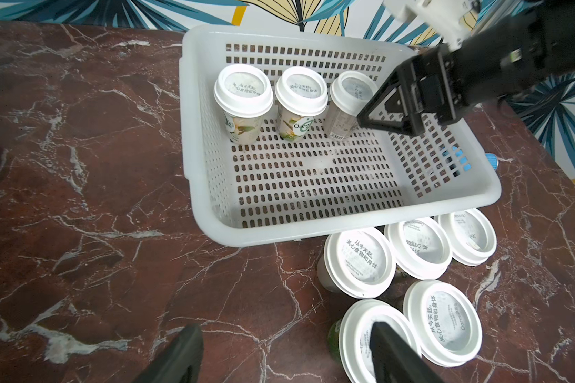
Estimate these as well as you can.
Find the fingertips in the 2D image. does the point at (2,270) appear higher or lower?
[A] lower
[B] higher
[B] higher
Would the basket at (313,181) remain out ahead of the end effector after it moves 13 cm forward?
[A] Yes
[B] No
[A] Yes
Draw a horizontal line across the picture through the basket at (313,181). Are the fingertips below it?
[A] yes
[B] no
[A] yes
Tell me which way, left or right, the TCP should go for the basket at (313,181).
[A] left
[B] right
[B] right
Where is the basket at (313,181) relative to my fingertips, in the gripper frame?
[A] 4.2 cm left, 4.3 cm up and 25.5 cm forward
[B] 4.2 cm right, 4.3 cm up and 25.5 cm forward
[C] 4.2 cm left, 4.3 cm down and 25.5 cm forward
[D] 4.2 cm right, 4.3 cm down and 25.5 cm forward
[D] 4.2 cm right, 4.3 cm down and 25.5 cm forward
